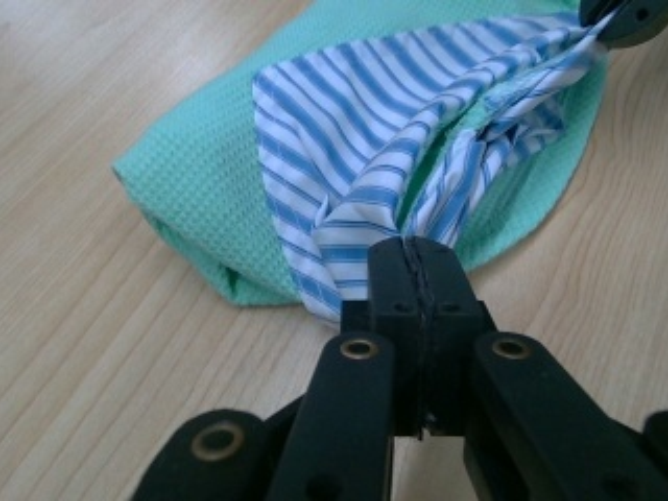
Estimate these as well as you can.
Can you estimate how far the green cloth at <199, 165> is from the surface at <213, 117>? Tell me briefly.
About 1.8 centimetres apart.

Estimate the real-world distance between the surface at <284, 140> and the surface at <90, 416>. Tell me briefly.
The distance is about 10.5 centimetres.

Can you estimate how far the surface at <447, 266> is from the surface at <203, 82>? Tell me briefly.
Around 15.8 centimetres, point to point.

